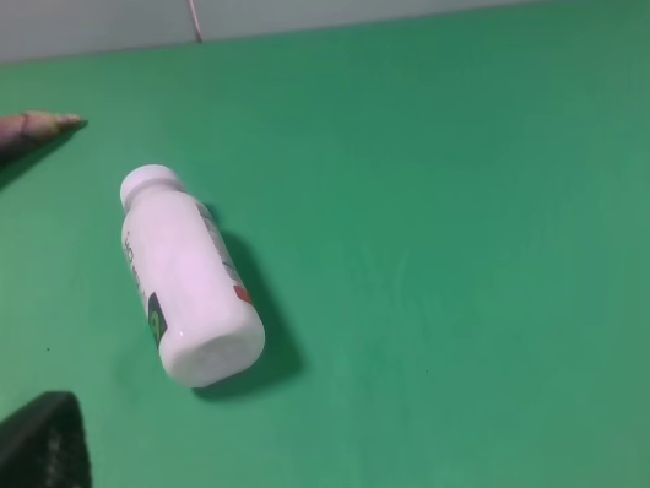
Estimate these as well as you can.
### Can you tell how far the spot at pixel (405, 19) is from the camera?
66.1 cm

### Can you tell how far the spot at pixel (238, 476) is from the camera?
38.4 cm

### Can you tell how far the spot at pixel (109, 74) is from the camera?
63.8 cm

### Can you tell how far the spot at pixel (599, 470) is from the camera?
36.6 cm

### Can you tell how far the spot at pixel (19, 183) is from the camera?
55.4 cm

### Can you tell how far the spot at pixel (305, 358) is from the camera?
42.7 cm

